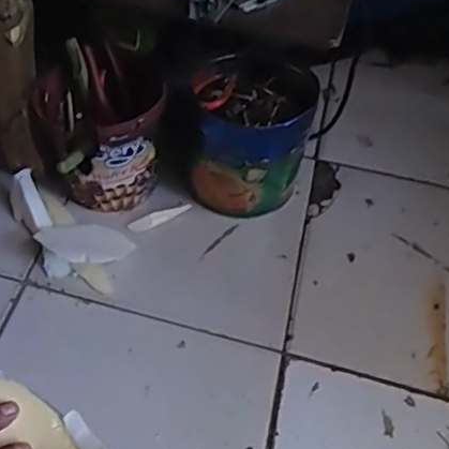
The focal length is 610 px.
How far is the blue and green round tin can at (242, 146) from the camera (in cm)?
75.9
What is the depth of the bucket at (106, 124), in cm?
75.5
